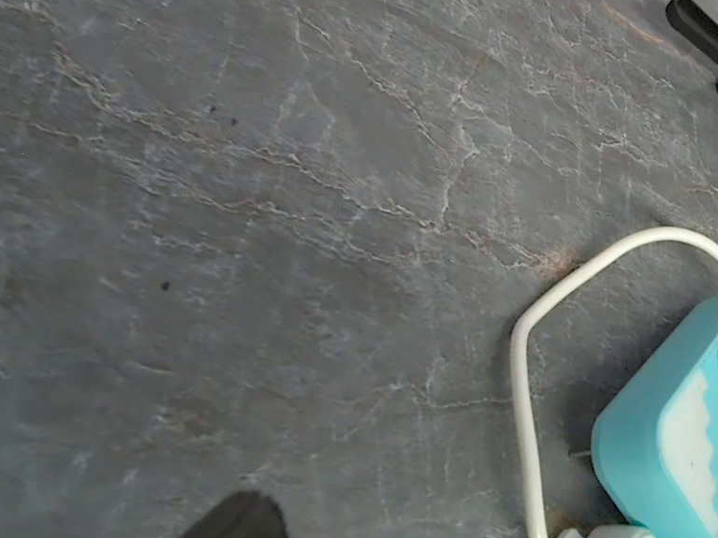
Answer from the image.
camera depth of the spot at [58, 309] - 20.9 centimeters.
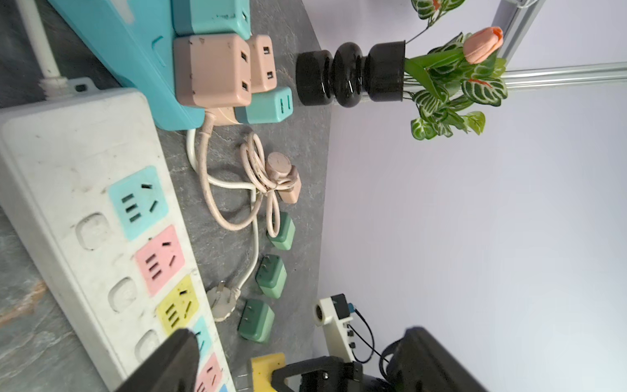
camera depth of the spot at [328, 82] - 48.2 centimeters.
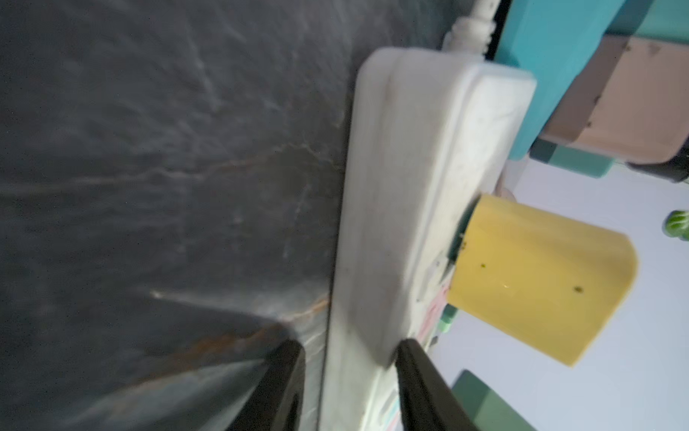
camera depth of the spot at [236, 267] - 6.6 centimeters.
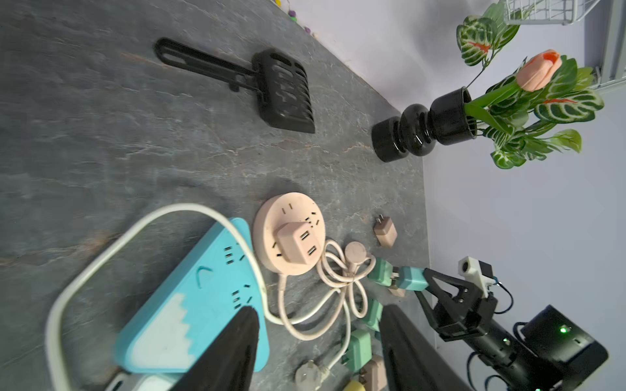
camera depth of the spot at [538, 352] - 29.2 centimeters.
